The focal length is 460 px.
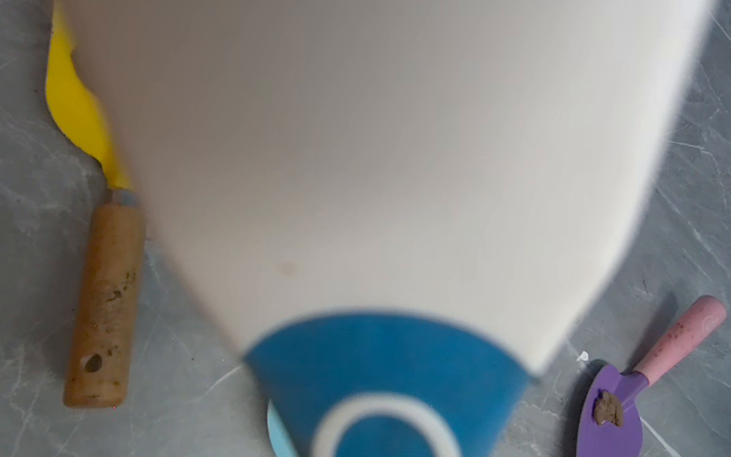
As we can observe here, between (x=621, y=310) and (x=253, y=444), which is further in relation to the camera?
(x=621, y=310)

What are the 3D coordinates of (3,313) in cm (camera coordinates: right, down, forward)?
(-15.1, 3.4, 20.7)

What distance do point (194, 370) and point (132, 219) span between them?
0.240ft

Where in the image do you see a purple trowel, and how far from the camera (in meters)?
(608,449), 0.326 meters

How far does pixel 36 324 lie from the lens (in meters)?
0.21

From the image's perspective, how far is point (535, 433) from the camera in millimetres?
314

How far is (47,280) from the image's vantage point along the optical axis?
0.21 meters

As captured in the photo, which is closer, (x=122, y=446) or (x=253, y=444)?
(x=122, y=446)

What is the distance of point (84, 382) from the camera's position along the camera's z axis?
0.19 m

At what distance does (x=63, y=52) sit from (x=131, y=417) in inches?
6.16

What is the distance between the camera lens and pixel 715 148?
0.50 meters

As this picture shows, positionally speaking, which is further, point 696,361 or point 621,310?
point 696,361

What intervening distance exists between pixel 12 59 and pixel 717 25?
0.71 metres

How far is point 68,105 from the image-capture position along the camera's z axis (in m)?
0.22

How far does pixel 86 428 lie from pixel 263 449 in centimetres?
7.8

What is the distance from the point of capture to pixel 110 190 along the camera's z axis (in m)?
0.22

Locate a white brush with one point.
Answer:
[384, 90]

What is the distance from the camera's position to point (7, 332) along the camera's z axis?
0.21 m

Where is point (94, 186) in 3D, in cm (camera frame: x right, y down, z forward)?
(-12.6, -1.8, 23.0)
